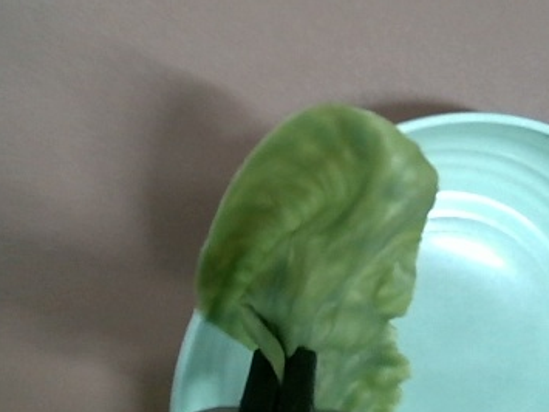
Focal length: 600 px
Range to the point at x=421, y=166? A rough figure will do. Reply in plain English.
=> The point at x=421, y=166 has a depth from the camera of 15 centimeters.
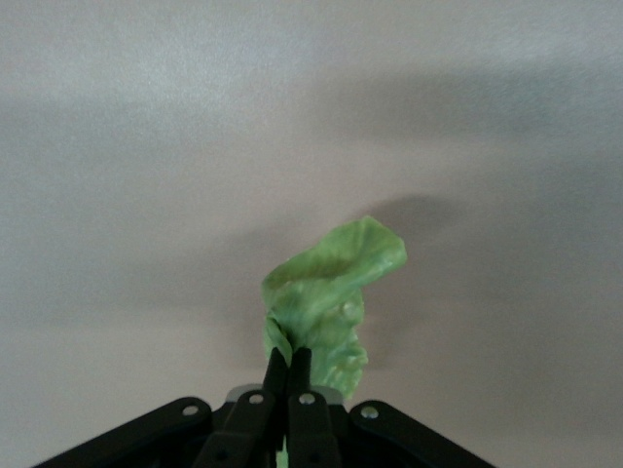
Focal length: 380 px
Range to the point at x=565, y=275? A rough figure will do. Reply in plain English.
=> The point at x=565, y=275 has a depth from the camera of 23 centimeters.
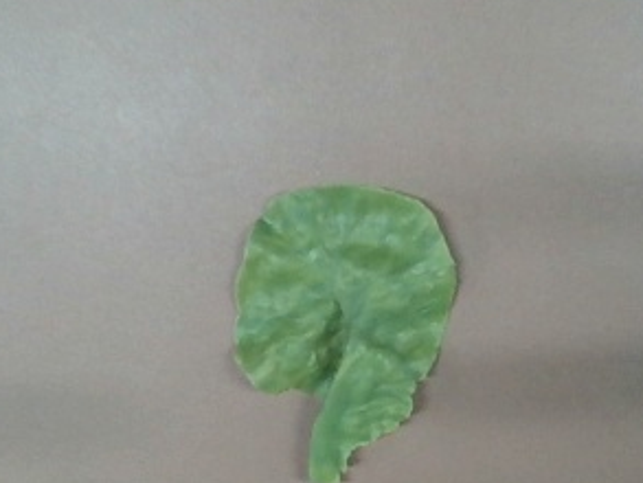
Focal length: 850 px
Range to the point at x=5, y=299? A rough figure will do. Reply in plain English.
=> The point at x=5, y=299 has a depth from the camera of 43 centimeters.
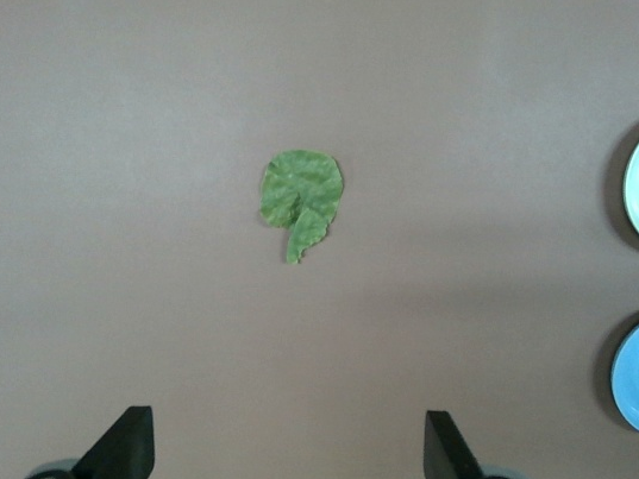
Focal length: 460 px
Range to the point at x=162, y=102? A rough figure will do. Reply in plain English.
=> The point at x=162, y=102 has a depth from the camera of 59 centimeters.
